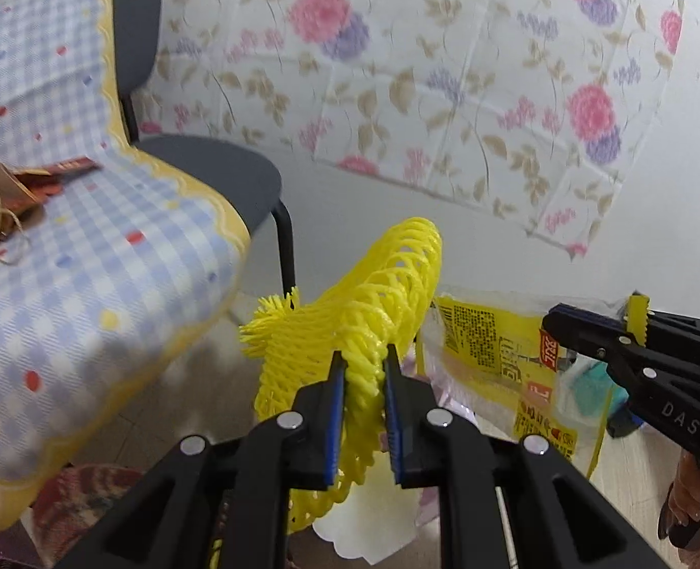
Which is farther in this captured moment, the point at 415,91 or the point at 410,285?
the point at 415,91

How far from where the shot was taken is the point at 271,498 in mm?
50

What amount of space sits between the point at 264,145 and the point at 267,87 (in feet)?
0.39

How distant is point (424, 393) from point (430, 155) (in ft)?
1.65

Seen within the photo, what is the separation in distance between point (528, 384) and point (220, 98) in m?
0.65

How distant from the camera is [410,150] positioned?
505mm

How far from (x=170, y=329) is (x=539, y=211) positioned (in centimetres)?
61.5

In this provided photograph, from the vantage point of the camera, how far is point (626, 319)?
11.8cm

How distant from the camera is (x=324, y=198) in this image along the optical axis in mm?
600

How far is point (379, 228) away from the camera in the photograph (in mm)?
618

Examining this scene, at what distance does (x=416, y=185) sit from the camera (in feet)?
1.79

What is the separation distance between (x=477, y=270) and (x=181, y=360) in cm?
69.2

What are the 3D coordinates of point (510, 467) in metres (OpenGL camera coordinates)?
(0.040, -0.046, -0.061)

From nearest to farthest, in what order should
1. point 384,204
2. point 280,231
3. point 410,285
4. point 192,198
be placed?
point 410,285 → point 192,198 → point 280,231 → point 384,204

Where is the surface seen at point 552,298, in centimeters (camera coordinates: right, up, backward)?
(47.5, -3.3, -62.9)

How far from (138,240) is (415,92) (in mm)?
454

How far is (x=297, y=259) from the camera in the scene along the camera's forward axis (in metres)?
0.71

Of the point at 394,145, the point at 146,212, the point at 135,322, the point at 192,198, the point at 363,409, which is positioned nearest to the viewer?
the point at 363,409

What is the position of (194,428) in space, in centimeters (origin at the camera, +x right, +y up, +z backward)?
(-31.8, -29.0, -53.3)

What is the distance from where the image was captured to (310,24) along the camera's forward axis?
0.39 meters

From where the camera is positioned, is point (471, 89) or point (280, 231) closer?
point (280, 231)

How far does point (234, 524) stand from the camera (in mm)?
42

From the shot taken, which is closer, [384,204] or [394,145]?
[394,145]
